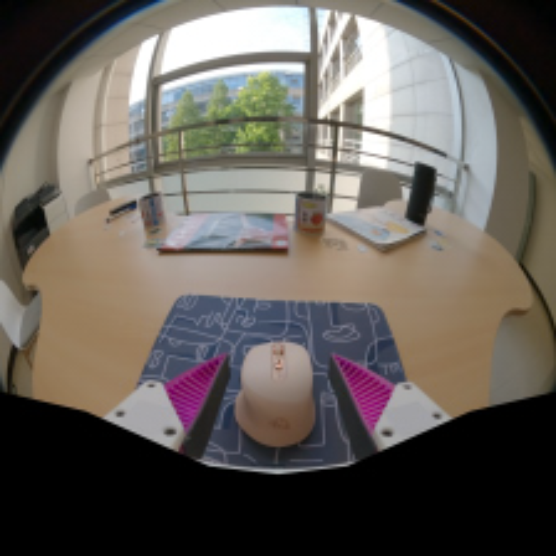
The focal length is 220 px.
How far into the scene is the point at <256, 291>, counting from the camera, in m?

approx. 0.324 m

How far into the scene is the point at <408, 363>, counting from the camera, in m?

approx. 0.217 m

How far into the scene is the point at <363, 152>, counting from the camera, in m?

approx. 1.471 m

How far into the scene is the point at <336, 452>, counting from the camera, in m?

approx. 0.140 m

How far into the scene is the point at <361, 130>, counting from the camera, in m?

approx. 1.336 m

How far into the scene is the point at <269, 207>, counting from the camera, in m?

approx. 1.896 m

